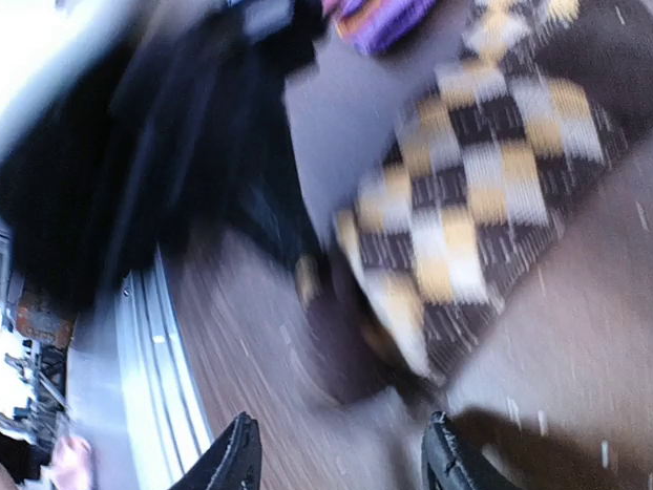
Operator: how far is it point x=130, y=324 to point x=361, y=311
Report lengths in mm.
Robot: My estimate is 312 millimeters.
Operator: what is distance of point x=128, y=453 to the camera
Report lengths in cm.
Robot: Its depth is about 26 centimeters.
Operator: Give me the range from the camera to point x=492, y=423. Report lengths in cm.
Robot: It's about 9 centimeters away.
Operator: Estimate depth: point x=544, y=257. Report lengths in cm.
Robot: It's about 9 centimeters away.
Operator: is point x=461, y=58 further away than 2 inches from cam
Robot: yes
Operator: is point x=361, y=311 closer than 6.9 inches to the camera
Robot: yes
